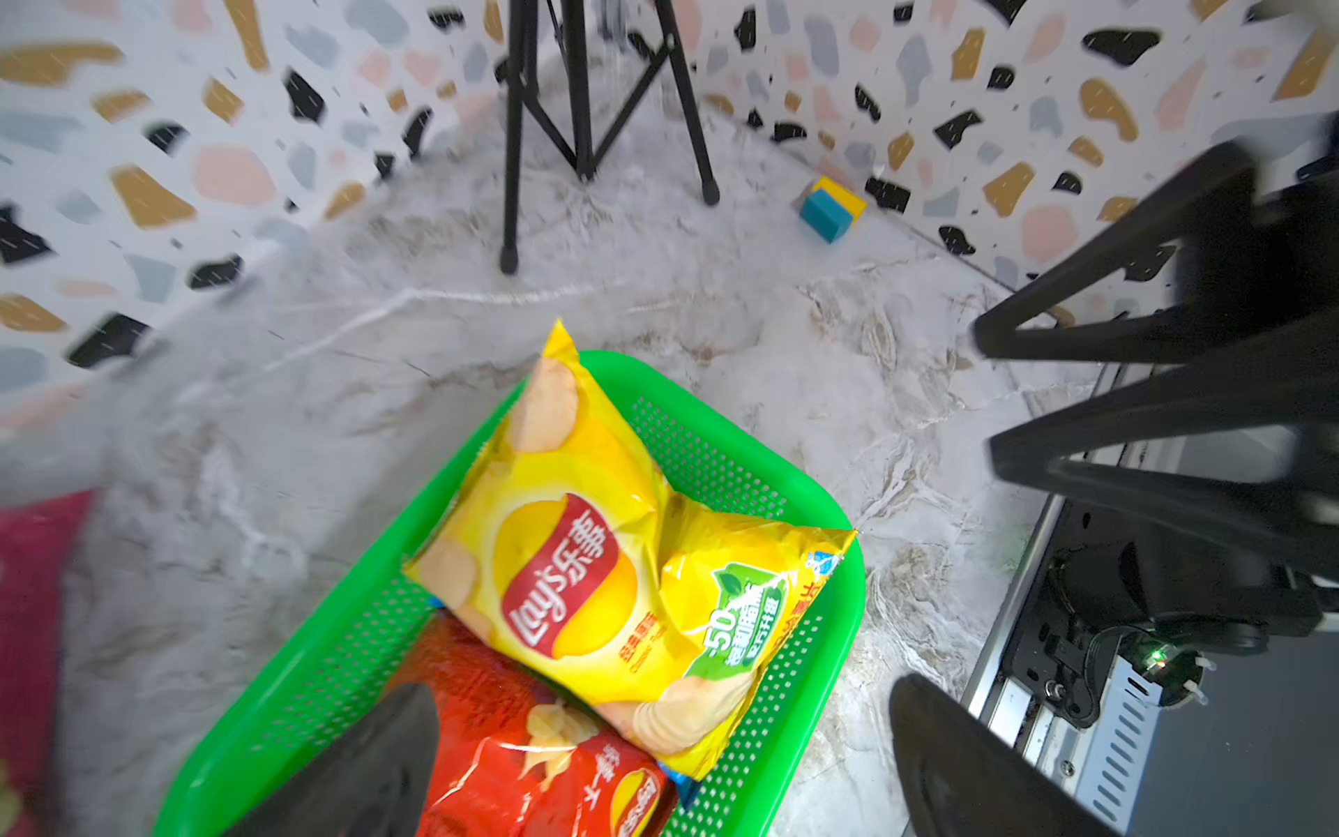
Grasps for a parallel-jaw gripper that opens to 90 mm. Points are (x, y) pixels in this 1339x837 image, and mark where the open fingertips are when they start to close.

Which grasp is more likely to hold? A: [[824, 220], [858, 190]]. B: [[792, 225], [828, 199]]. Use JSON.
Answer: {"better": "B", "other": "finger_hits_object"}

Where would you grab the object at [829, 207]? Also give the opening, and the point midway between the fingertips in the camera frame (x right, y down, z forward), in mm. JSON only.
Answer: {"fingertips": [[787, 204], [858, 240]], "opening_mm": 86, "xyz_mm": [178, -220, 518]}

